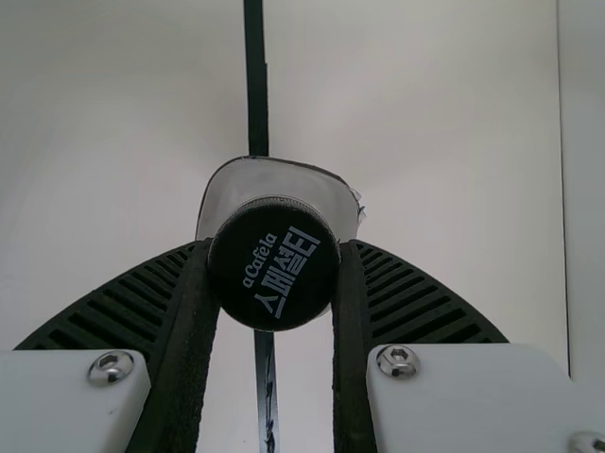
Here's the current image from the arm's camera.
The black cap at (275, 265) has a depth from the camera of 10.8 cm.
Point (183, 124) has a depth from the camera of 34.0 cm.
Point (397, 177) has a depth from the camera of 36.2 cm.
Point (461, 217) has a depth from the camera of 36.9 cm.
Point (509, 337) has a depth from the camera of 37.3 cm.
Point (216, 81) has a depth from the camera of 34.4 cm.
